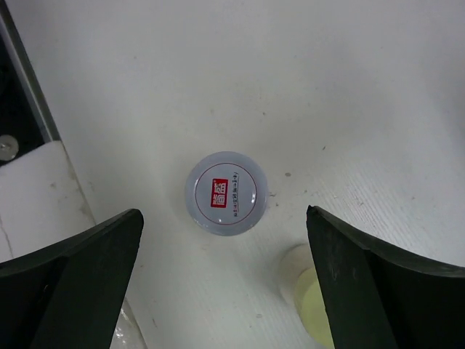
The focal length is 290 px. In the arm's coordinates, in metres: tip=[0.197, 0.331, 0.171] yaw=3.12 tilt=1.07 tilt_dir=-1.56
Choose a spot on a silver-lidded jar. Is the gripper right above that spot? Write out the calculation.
Silver-lidded jar: pixel (226, 194)
Spot straight below the gripper: (231, 218)
Gap right in the picture ≈ -0.004 m
Gap up in the picture ≈ 0.018 m
Picture right, in the arm's axes = (cos(yaw), sin(yaw)) = (cos(3.12), sin(3.12)) = (-1.000, 0.022)
Picture up, in the arm's axes = (-sin(yaw), cos(yaw)) = (-0.022, -1.000)
Move = gap right × picture right + gap up × picture up = -0.004 × (-1.000, 0.022) + 0.018 × (-0.022, -1.000) = (0.004, -0.018) m
New position = tip + move = (0.197, 0.331) + (0.004, -0.018) = (0.201, 0.313) m
Length of the move = √(0.004² + (-0.018)²) = 0.018 m
Lined up (within 0.02 m)? 0.018 < 0.02, so yes
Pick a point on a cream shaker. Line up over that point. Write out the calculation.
Cream shaker: pixel (309, 294)
Spot straight below the gripper: (231, 218)
Gap right in the picture ≈ 0.049 m
Gap up in the picture ≈ -0.049 m
Picture right, in the arm's axes = (cos(yaw), sin(yaw)) = (cos(3.12), sin(3.12)) = (-1.000, 0.022)
Picture up, in the arm's axes = (-sin(yaw), cos(yaw)) = (-0.022, -1.000)
Move = gap right × picture right + gap up × picture up = 0.049 × (-1.000, 0.022) + (-0.049) × (-0.022, -1.000) = (-0.048, 0.050) m
New position = tip + move = (0.197, 0.331) + (-0.048, 0.050) = (0.149, 0.381) m
Length of the move = √((-0.048)² + 0.050²) = 0.069 m
Lined up before moving (within 0.02 m)? 0.069 ≥ 0.02, so no
